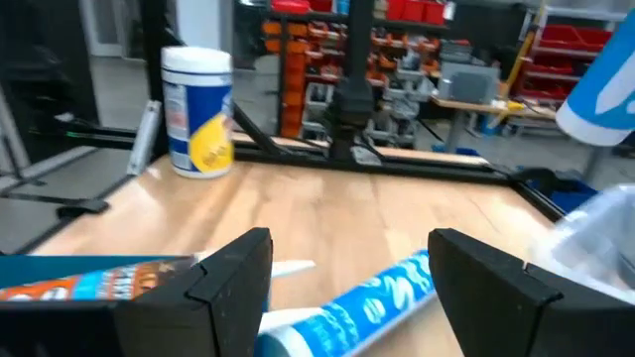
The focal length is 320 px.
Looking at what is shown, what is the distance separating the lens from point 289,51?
8.354 feet

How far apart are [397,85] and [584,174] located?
1.83m

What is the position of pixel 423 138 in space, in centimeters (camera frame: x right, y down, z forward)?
(111.3, -45.4, 346.3)

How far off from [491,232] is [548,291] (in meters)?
0.49

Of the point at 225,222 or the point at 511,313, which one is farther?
the point at 225,222

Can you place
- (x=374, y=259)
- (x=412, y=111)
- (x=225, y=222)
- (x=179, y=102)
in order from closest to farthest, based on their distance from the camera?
(x=374, y=259), (x=225, y=222), (x=179, y=102), (x=412, y=111)

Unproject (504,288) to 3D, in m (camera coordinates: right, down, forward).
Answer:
(0.039, 0.022, 0.067)

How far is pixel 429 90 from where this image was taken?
2201 millimetres

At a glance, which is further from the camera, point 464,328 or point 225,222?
point 225,222

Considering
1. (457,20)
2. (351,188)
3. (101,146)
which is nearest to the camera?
(351,188)

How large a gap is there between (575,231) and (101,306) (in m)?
0.34

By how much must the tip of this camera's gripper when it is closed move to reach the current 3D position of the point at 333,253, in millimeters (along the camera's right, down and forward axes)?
(8, 74, 303)

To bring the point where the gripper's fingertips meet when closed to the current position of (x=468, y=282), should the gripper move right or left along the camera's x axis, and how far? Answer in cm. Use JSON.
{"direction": "right", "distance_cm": 2.7}

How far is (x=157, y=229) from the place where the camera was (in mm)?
425

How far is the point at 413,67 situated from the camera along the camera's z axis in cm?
214.3

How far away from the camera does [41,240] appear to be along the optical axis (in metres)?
0.38

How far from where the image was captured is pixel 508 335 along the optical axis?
0.217ft

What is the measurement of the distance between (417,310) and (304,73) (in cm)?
240.0

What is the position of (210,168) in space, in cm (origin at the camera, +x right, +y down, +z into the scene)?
(-19.0, -2.2, 56.4)

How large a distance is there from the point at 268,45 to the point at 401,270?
2674mm

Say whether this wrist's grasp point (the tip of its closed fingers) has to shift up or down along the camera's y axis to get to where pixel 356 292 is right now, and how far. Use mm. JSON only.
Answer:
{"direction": "down", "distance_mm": 80}

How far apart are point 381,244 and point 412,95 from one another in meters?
1.93

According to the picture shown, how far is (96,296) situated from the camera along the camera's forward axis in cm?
21.6

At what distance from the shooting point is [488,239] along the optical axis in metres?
0.47

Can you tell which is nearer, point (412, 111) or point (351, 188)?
point (351, 188)

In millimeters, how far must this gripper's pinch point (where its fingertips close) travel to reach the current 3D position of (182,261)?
186

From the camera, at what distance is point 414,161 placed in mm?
714
